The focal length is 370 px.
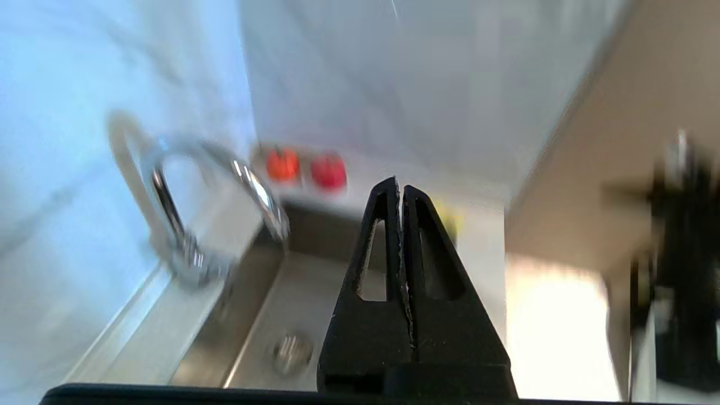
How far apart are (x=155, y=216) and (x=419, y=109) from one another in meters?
0.536

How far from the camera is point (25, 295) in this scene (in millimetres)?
408

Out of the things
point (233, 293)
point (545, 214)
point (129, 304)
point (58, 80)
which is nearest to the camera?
point (58, 80)

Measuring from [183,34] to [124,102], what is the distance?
16.9 centimetres

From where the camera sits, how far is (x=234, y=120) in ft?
2.616

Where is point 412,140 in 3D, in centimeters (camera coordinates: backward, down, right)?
(-81.5, -15.2, 11.2)

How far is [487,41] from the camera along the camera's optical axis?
629mm

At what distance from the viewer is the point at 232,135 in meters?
0.796

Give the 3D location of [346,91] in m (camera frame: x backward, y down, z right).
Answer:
(-0.780, -0.251, -0.032)

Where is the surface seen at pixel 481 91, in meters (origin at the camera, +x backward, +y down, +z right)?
(-0.695, -0.224, 0.228)

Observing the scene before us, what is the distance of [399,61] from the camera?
703mm

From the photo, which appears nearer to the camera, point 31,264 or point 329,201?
point 31,264

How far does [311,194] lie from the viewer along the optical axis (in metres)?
0.848

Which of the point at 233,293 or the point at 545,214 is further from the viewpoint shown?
the point at 545,214

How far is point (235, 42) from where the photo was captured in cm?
74.7

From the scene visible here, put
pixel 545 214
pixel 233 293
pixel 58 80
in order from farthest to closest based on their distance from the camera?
pixel 545 214 > pixel 233 293 > pixel 58 80

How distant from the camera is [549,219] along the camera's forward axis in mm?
1504

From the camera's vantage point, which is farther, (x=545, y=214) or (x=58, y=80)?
(x=545, y=214)

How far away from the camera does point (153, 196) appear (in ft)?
1.756

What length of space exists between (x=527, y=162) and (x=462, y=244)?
0.730 feet

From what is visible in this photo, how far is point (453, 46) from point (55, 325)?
0.729 m

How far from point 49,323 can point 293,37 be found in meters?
0.617

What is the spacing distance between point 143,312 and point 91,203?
8.61 inches
